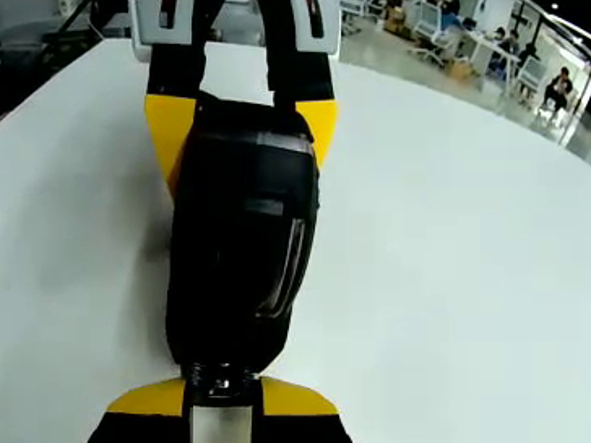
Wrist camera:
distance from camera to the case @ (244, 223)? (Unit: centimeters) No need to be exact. 10 cm
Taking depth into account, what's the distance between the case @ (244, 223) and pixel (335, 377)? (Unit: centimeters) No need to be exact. 9 cm
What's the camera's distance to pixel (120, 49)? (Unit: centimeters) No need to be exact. 37 cm
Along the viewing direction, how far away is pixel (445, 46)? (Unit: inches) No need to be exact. 155 in
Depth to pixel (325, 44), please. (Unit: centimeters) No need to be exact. 14 cm
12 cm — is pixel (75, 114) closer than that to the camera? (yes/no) no
